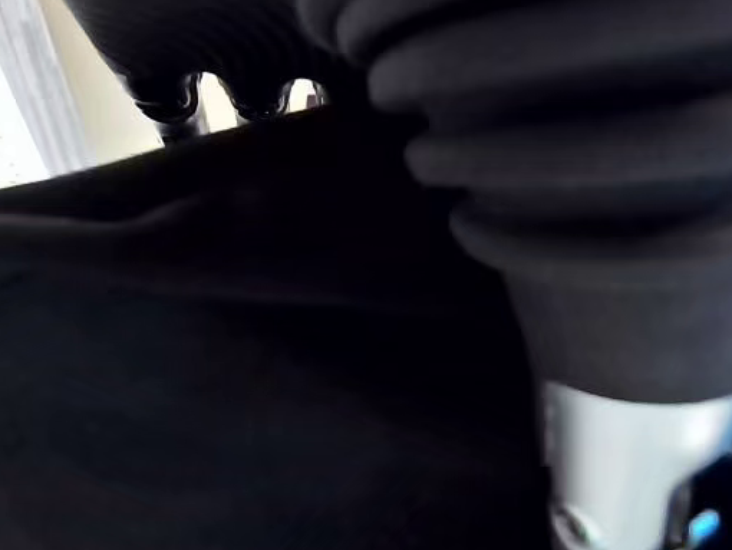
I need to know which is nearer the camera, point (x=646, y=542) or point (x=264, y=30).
point (x=646, y=542)
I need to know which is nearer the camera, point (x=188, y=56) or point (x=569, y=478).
point (x=569, y=478)
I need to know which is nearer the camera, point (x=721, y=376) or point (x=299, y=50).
point (x=721, y=376)
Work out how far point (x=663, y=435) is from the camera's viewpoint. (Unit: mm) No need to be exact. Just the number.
60
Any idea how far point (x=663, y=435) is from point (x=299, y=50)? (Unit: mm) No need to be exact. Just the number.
99
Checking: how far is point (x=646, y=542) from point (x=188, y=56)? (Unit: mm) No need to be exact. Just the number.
125
